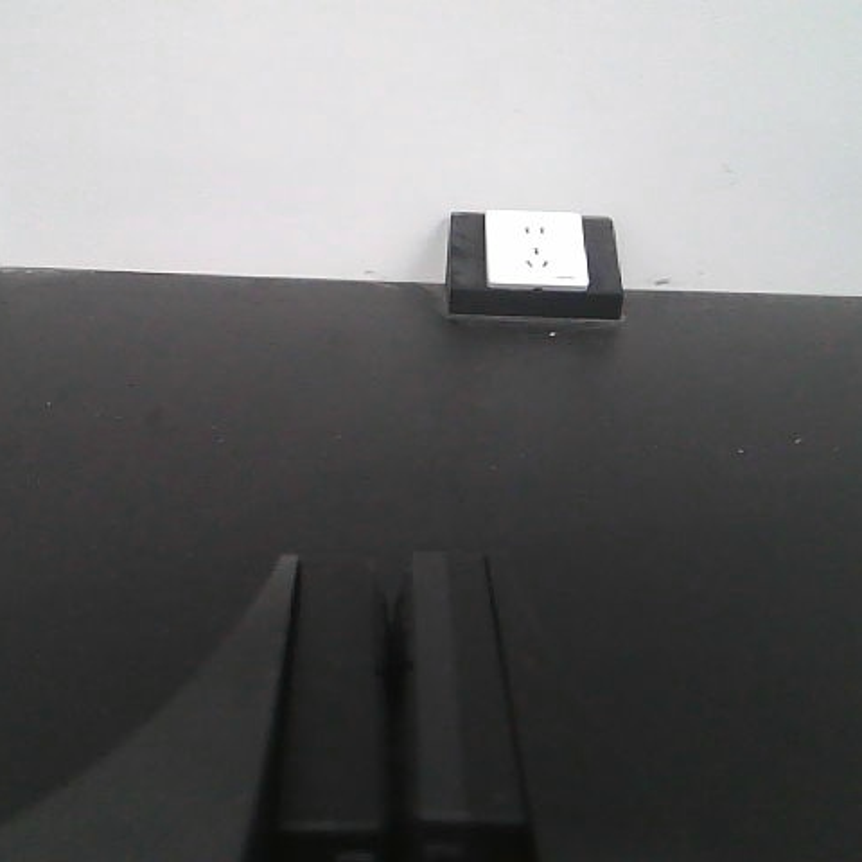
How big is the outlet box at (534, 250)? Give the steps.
True size ≈ 8.4 cm
Edge pixels: (487, 250), (584, 250)
Size in the image = 584 − 487 = 97 px
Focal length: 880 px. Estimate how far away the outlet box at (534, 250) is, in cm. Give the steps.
Depth = focal length × true size ÷ size in the image = 880 × 8.4 ÷ 97 = 76.2 cm
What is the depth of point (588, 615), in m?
0.393
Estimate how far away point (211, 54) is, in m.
0.750
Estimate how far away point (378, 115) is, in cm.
76.9
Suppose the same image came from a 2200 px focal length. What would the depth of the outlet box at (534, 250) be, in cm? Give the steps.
Depth = focal length × true size ÷ size in the image = 2200 × 8.4 ÷ 97 = 190.5 cm
